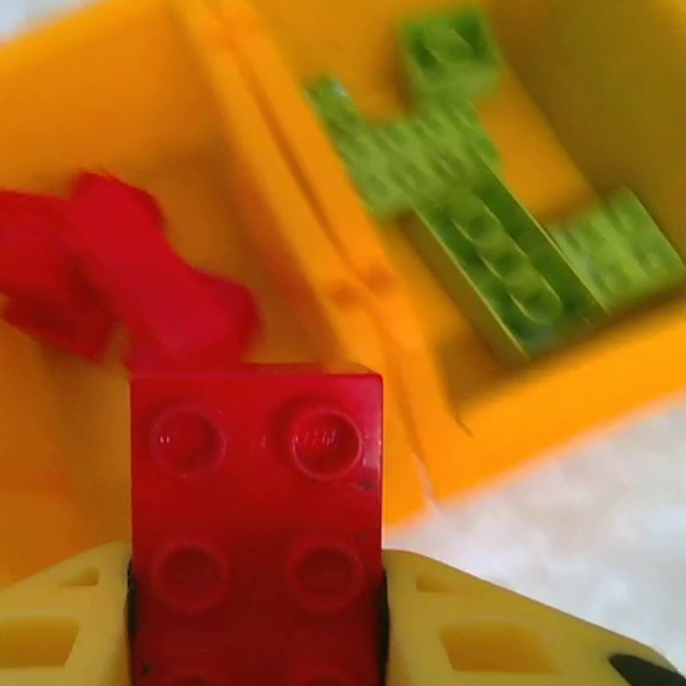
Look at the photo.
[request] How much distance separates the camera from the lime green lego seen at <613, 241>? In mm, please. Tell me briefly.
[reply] Estimated at 211 mm.
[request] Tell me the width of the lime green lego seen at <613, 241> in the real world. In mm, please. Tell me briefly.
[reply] The lime green lego seen at <613, 241>: about 30 mm.
